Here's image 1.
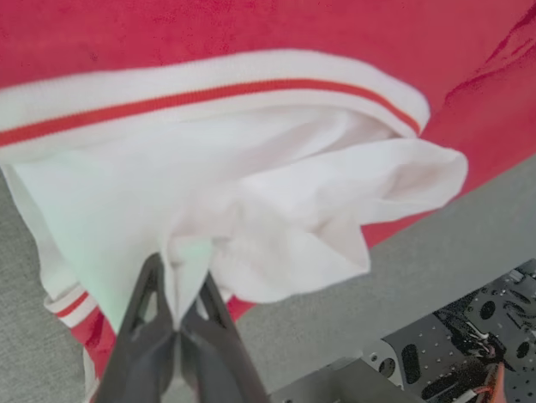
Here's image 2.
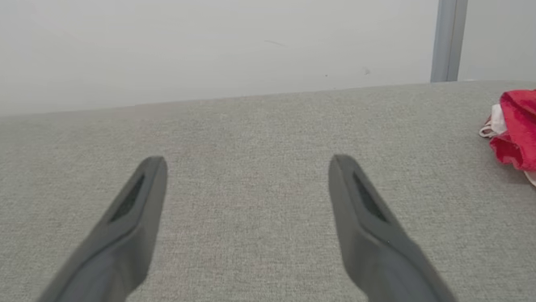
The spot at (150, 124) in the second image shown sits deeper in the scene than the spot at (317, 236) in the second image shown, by 14.9 cm.
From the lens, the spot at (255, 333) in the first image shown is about 20.7 cm away.
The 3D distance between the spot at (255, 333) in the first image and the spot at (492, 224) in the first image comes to 13.1 cm.
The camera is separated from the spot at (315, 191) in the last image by 31.4 cm.
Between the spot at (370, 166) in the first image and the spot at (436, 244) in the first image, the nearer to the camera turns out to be the spot at (370, 166) in the first image.
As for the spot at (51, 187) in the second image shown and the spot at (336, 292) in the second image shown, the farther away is the spot at (51, 187) in the second image shown.
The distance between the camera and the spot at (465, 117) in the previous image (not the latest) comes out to 20.7 cm.
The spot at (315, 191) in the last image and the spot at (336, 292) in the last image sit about 8.4 cm from each other.
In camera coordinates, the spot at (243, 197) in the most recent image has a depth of 31.3 cm.
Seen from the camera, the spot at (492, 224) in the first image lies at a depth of 23.7 cm.
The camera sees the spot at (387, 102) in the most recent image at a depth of 43.6 cm.
